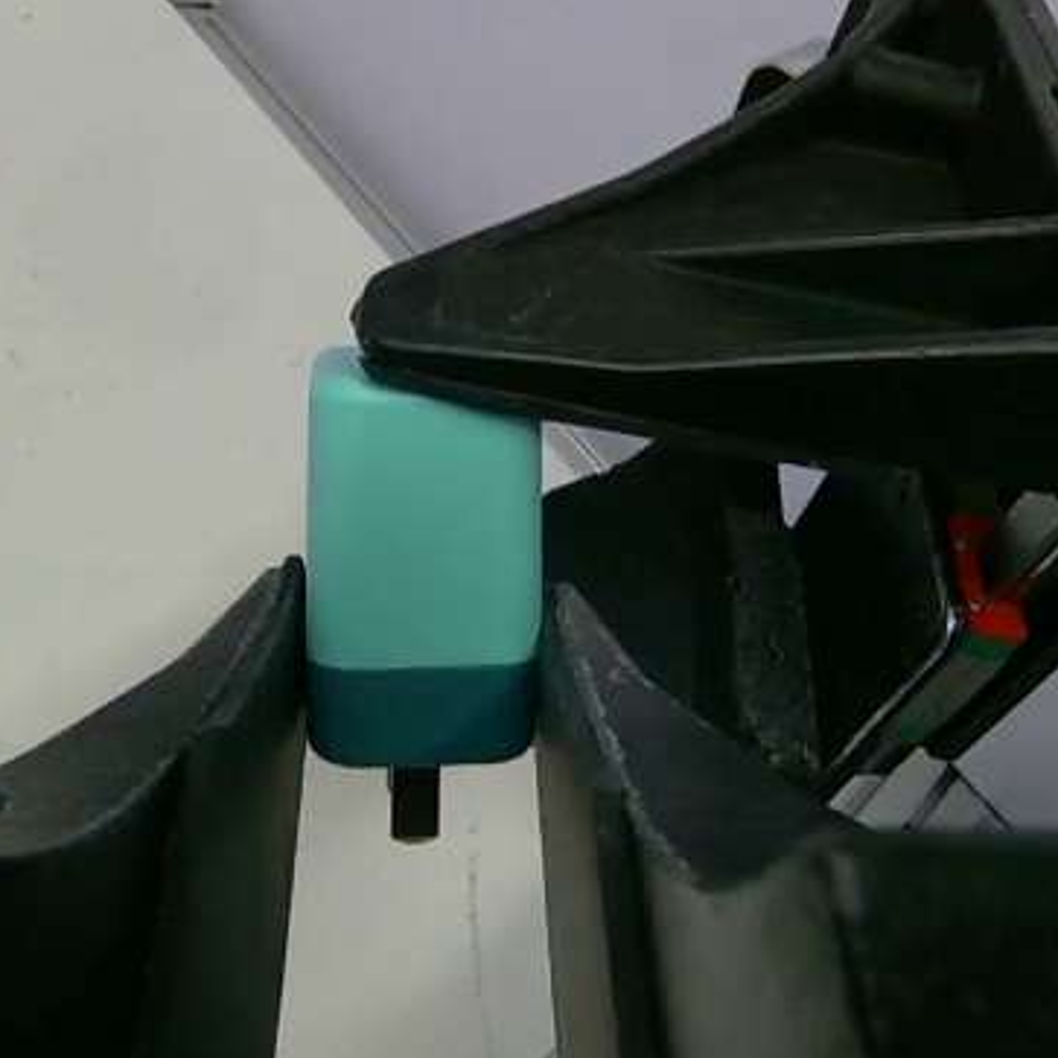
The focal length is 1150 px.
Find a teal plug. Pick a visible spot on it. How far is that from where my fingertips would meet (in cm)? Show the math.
Where the fingertips would meet: at (431, 603), depth ≈ 14.9 cm
Teal plug: at (424, 607), depth ≈ 12.5 cm
Ahead = object depth − fingertip depth = 12.5 − 14.9 = -2.4 cm
Right of the fingertips ≈ 0.0 cm
Down from the fingertips ≈ -0.2 cm
Total distance = √(ahead² + right² + down²) = √((-2.4)² + 0.0² + (-0.2)²) = 2.4 cm
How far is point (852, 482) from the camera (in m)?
0.181
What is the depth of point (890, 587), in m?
0.162
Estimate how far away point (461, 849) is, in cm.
46.7
